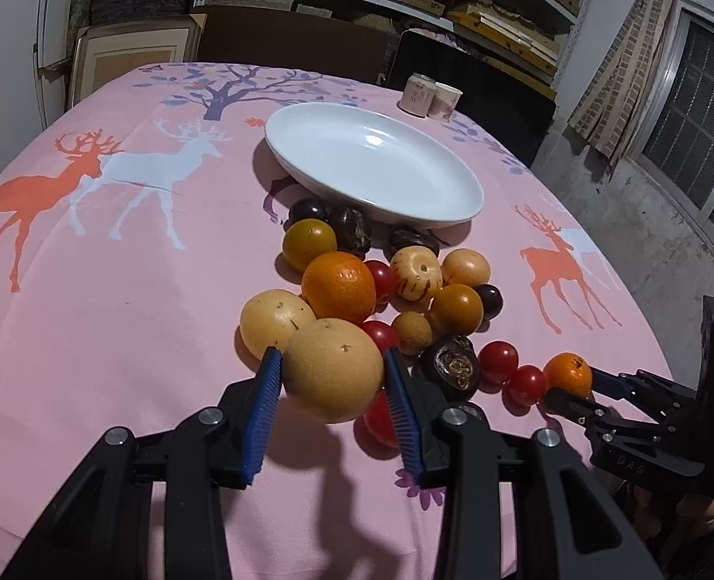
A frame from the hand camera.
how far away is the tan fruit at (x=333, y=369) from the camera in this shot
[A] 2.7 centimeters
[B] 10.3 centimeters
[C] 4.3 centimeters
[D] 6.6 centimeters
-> [B] 10.3 centimeters
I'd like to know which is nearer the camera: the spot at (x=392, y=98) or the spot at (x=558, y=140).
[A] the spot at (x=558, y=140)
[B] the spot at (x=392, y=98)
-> [B] the spot at (x=392, y=98)
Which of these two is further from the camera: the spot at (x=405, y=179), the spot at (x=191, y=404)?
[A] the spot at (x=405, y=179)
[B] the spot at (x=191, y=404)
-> [A] the spot at (x=405, y=179)
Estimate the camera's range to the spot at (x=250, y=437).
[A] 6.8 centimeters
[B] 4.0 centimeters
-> [A] 6.8 centimeters
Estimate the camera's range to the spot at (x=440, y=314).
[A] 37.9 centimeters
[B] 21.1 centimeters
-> [B] 21.1 centimeters
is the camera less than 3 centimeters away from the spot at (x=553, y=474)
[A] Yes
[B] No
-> [B] No
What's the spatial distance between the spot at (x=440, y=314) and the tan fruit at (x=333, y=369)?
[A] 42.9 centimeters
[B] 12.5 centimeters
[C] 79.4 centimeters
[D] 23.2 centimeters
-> [B] 12.5 centimeters
